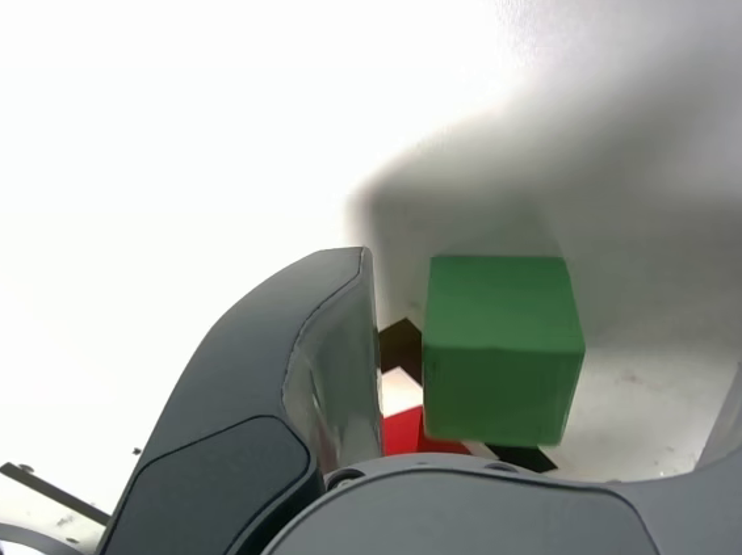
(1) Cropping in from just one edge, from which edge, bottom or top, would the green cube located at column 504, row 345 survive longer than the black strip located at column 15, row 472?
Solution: bottom
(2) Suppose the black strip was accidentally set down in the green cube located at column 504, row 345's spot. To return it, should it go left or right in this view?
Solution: left
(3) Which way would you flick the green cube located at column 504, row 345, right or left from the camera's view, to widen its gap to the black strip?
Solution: right
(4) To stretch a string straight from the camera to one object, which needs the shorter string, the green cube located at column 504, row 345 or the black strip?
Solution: the green cube
